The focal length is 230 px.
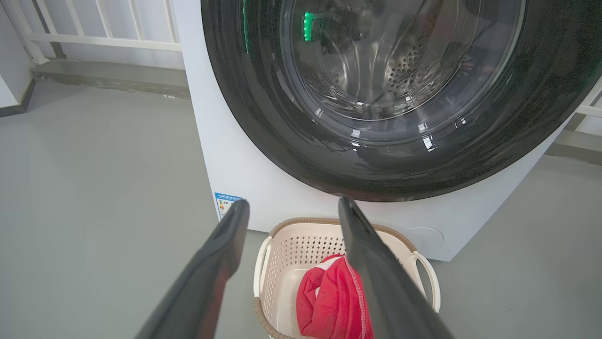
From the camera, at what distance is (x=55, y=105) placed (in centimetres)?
100.4

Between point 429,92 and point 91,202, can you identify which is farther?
point 91,202

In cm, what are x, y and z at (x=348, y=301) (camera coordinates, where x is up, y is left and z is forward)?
(-20.9, -7.4, 35.0)

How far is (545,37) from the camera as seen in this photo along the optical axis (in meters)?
0.230

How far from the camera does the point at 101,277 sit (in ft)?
1.529

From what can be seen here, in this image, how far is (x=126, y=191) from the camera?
0.650 m

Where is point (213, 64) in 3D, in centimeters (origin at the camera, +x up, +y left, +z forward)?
(13.4, 11.5, 30.3)

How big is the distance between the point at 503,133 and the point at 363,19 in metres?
0.234

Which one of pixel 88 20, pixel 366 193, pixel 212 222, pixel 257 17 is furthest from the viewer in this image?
pixel 88 20

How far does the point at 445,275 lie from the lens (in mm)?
518

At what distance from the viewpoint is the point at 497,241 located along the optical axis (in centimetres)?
60.5

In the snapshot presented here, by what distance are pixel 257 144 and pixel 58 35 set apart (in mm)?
1518

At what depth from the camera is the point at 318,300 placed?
369 mm

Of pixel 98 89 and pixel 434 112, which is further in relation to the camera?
pixel 98 89

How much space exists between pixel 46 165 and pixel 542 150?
124.1 centimetres

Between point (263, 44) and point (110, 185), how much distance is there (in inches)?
26.18

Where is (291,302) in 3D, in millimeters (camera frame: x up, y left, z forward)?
(-271, 16, 455)

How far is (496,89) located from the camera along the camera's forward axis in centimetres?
28.0

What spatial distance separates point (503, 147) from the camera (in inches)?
11.84

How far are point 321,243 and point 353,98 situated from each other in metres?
0.304

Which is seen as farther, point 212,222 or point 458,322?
point 212,222

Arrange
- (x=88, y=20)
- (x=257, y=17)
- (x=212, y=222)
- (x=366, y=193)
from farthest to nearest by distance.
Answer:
(x=88, y=20) > (x=212, y=222) > (x=366, y=193) > (x=257, y=17)

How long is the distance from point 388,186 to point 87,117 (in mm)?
1215
